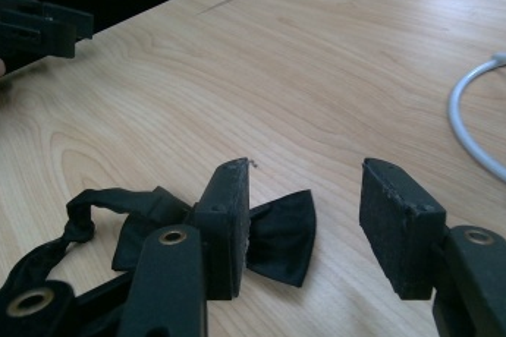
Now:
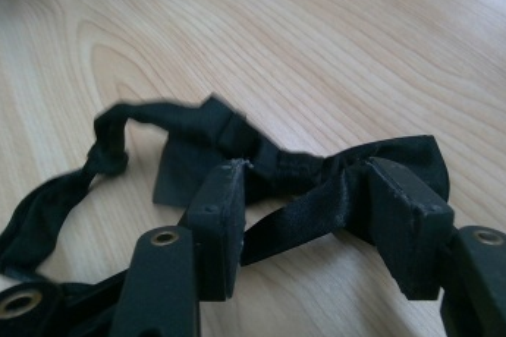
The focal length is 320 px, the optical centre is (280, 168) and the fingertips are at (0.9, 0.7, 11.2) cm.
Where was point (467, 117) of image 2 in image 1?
[338, 163]
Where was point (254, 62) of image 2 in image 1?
[185, 145]
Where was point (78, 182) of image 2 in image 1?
[57, 247]
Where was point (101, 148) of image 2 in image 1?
[73, 223]
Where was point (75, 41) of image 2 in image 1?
[49, 150]
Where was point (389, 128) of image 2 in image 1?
[283, 181]
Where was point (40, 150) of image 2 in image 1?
[23, 239]
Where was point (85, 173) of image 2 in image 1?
[63, 240]
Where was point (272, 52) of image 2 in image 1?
[198, 135]
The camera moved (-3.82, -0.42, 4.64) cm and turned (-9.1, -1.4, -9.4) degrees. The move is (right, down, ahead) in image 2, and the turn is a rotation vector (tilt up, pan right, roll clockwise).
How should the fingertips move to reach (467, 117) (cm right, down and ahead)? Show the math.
Match in image 1: (338, 163)
Lens distortion: small
Corrected for the turn = (338, 163) rotated by (9.1, 1.4, 9.4) degrees = (351, 122)
Disparity in x = 351 - 467 = -116 px
Pixels from centre = 351 - 280 = 71 px
Depth = (focal length · move right - pixels from centre · move ahead) / disparity = (320 · (-3.82) - 71 · 4.64) / (-116) = (-1222.4 - 329.44) / (-116) = -1551.84 / (-116) = 13.4 cm
Right of the camera = (x - centre x) · depth / focal length = (467 - 280) · 13.4 / 320 = 7.8 cm
Down from the camera = (y - centre y) · depth / focal length = (117 - 168) · 13.4 / 320 = -2.1 cm
From the fingertips = (right, down, depth) - fingertips = (7.8, -2.1, 13.4) - (0.9, 0.7, 11.2) = (6.9, -2.8, 2.2) cm
Between the fingers? no
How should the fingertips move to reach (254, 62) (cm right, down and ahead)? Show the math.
Match in image 1: (185, 145)
Lens distortion: small
Corrected for the turn = (185, 145) rotated by (9.1, 1.4, 9.4) degrees = (200, 78)
Disparity in x = 200 - 254 = -54 px
Pixels from centre = 200 - 280 = -80 px
Depth = (focal length · move right - pixels from centre · move ahead) / disparity = (320 · (-3.82) - (-80) · 4.64) / (-54) = (-1222.4 - (-371.2)) / (-54) = -851.2 / (-54) = 15.8 cm
Right of the camera = (x - centre x) · depth / focal length = (254 - 280) · 15.8 / 320 = -1.3 cm
Down from the camera = (y - centre y) · depth / focal length = (62 - 168) · 15.8 / 320 = -5.2 cm
From the fingertips = (right, down, depth) - fingertips = (-1.3, -5.2, 15.8) - (0.9, 0.7, 11.2) = (-2.2, -5.9, 4.6) cm
Between the fingers? no
